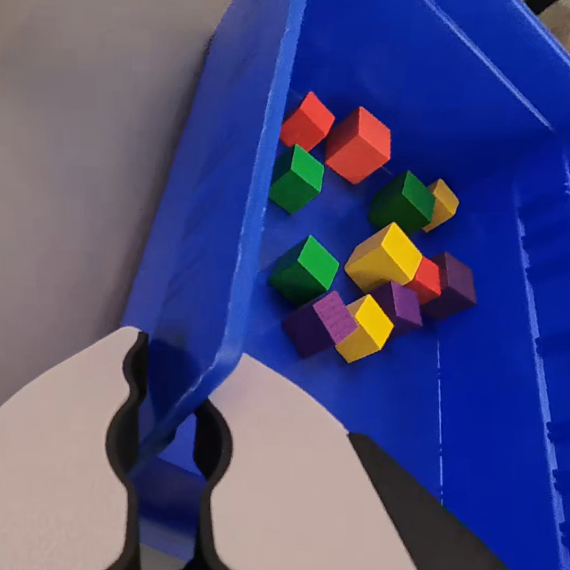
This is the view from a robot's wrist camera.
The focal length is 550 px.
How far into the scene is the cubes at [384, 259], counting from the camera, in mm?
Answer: Roughly 304 millimeters from the viewpoint.
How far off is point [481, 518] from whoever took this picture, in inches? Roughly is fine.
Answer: Close to 11 inches.
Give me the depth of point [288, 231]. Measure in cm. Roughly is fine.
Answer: 30 centimeters from the camera.
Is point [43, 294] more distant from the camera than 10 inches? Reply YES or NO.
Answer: NO
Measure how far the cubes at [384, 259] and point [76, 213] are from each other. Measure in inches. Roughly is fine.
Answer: Close to 6 inches.
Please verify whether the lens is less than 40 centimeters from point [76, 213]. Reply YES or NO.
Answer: YES
